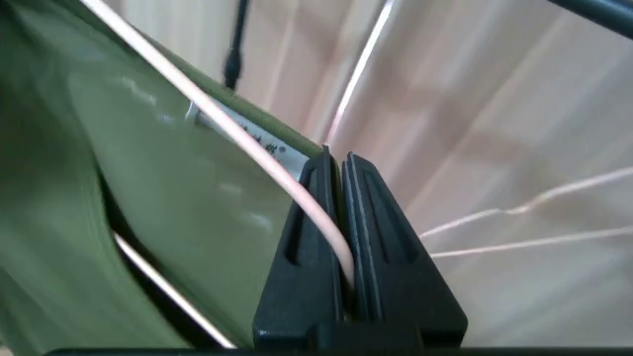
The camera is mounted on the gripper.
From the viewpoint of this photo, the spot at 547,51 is 0.492 metres away.
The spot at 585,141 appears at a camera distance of 0.524 metres.
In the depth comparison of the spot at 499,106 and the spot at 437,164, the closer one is the spot at 499,106.
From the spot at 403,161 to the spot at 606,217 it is 0.374 metres.
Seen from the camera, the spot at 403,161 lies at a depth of 0.732 metres.
